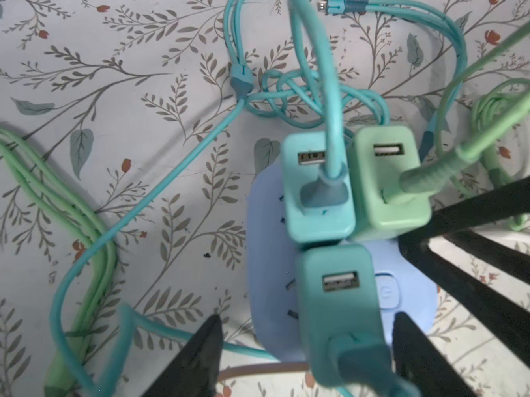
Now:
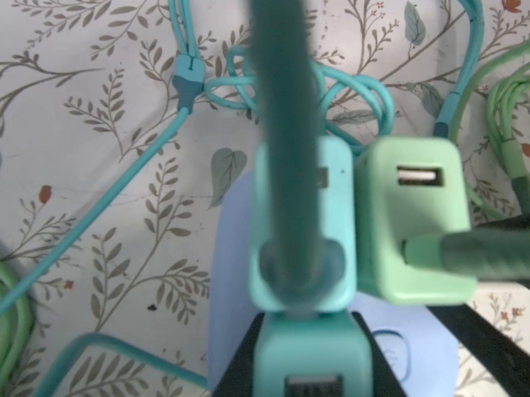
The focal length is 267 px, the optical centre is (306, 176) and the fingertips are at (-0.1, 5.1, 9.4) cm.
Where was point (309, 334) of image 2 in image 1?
[334, 249]
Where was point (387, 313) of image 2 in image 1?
[382, 260]
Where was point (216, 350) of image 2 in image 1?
[256, 284]
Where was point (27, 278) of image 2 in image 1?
[114, 227]
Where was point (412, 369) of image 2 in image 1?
[403, 300]
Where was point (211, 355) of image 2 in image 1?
[252, 290]
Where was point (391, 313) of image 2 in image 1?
[385, 260]
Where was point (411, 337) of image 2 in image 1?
[400, 277]
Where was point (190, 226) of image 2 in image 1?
[237, 196]
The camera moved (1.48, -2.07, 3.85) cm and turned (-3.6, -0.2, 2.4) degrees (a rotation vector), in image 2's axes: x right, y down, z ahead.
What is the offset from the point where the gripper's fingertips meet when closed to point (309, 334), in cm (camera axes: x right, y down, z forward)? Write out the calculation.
Match in image 1: (334, 249)
Lens distortion: small
Corrected for the turn = (334, 249) rotated by (3.6, 0.2, -2.4) degrees = (337, 230)
Disparity in y = 230 - 334 = -104 px
Pixels from centre = 230 - 176 = 54 px
Depth = (focal length * move down - pixels from centre * move ahead) / disparity = (267 * (-2.07) - 54 * 3.85) / (-104) = (-552.69 - 207.9) / (-104) = -760.59 / (-104) = 7.3 cm
Right of the camera ≈ 0.1 cm
Down from the camera ≈ 4.1 cm
Offset = (right, down, depth) - fingertips = (0.1, 4.1, 7.3) - (-0.1, 5.1, 9.4) = (0.2, -1.0, -2.1) cm
Between the fingers? no
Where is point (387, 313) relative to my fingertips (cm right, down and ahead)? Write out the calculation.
Match in image 1: (382, 260)
Lens distortion: small
Corrected for the turn = (382, 260) rotated by (3.6, 0.2, -2.4) degrees = (385, 239)
Disparity in y = 239 - 313 = -74 px
Pixels from centre = 239 - 176 = 63 px
Depth = (focal length * move down - pixels from centre * move ahead) / disparity = (267 * (-2.07) - 63 * 3.85) / (-74) = (-552.69 - 242.55) / (-74) = -795.24 / (-74) = 10.7 cm
Right of the camera ≈ 3.3 cm
Down from the camera ≈ 5.2 cm
Offset = (right, down, depth) - fingertips = (3.3, 5.2, 10.7) - (-0.1, 5.1, 9.4) = (3.4, 0.1, 1.3) cm
Between the fingers? maybe
